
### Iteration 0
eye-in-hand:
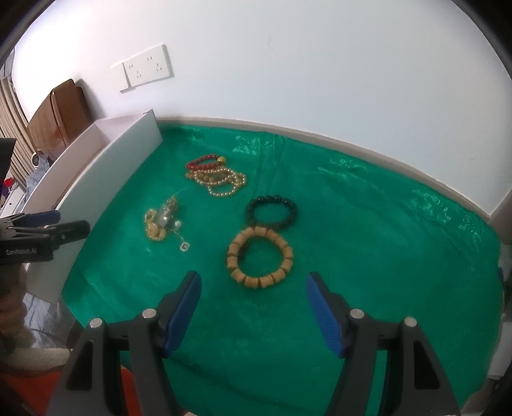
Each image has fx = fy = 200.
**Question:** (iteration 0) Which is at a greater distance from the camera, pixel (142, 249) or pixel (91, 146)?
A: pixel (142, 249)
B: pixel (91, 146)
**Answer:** B


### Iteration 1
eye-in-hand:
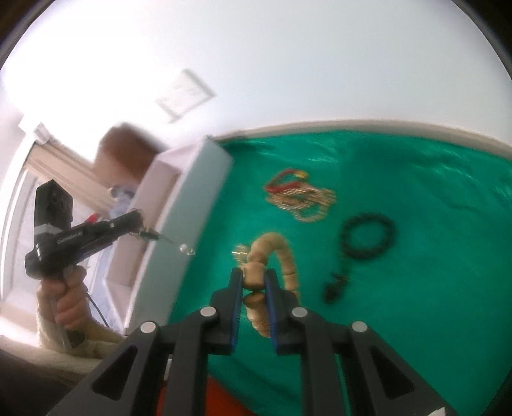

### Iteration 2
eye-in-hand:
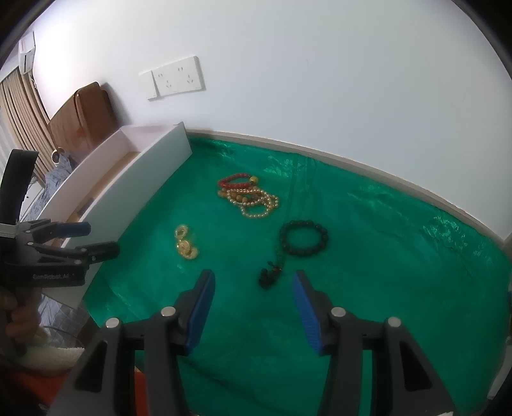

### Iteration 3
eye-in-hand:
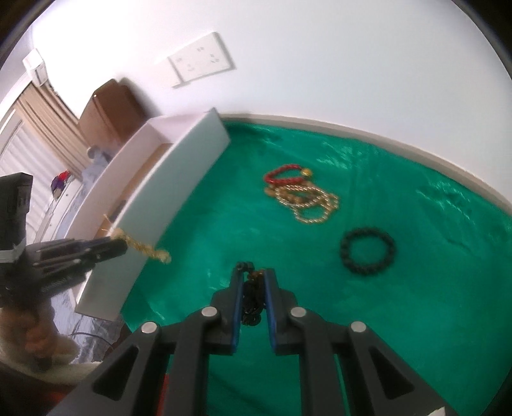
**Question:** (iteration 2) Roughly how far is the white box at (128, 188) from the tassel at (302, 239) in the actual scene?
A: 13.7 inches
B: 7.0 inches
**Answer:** A

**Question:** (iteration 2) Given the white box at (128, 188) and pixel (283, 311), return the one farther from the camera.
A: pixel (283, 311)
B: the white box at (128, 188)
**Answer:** B

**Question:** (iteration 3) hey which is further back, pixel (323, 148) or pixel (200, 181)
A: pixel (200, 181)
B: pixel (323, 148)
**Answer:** A

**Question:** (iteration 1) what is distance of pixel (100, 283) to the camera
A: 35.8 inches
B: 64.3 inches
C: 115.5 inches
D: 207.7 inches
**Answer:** B

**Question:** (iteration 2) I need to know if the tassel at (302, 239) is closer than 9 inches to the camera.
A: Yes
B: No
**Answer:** B

